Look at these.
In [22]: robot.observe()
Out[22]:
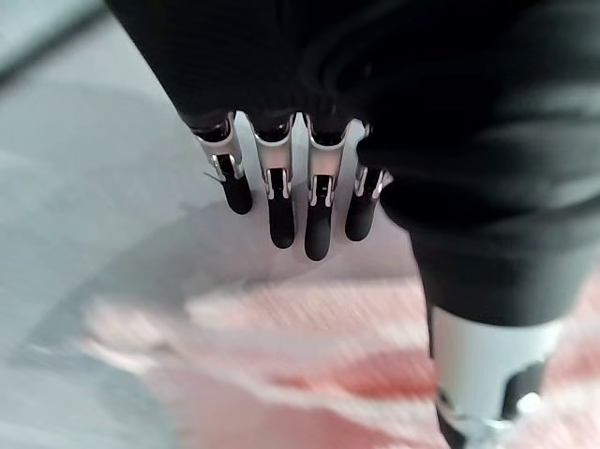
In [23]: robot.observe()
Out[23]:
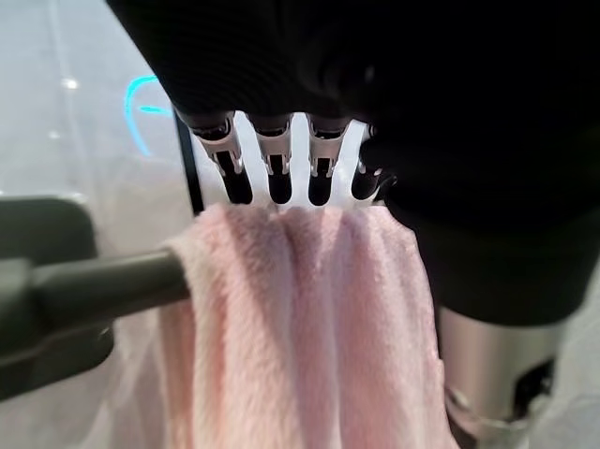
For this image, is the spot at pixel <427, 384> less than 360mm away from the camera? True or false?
true
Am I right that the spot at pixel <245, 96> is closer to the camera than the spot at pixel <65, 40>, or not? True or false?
true
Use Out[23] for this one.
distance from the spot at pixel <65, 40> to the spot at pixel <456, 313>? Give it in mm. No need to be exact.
roughly 285mm
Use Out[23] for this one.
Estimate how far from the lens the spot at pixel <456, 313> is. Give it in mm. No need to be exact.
roughly 83mm
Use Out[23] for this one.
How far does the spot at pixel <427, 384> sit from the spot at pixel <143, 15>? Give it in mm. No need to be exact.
roughly 196mm
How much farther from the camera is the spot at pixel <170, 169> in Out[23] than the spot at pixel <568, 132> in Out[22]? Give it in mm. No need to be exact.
188mm
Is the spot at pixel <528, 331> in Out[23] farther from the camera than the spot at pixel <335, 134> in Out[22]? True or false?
false
